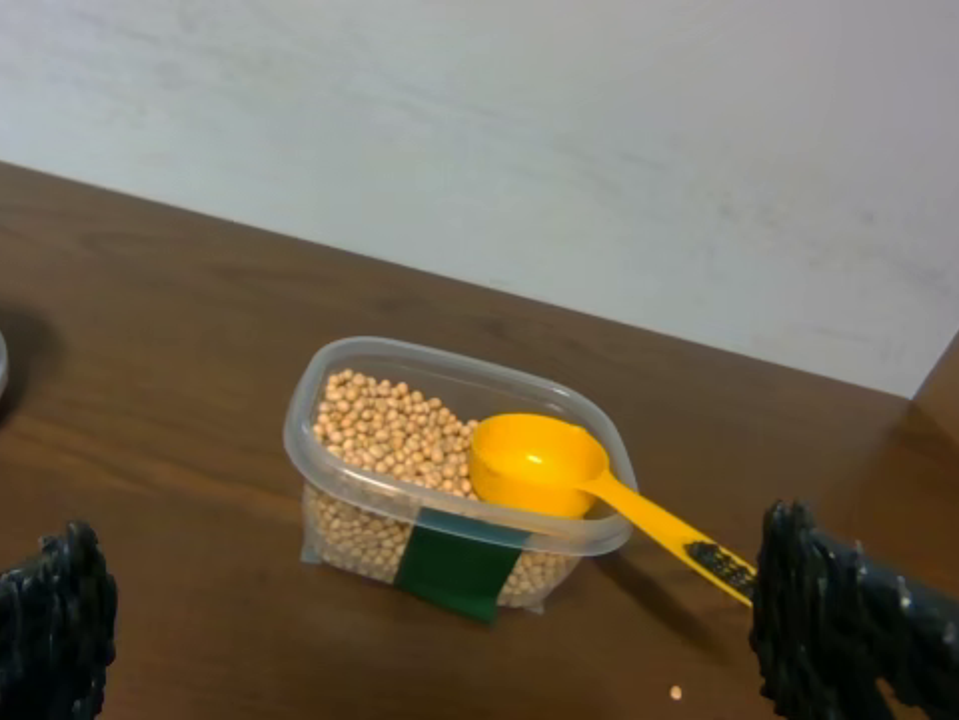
how much further does the gripper need to advance to be level with the yellow scoop
Measure in inches. roughly 7.7 inches
To grab the yellow scoop, do I steer left or right? right
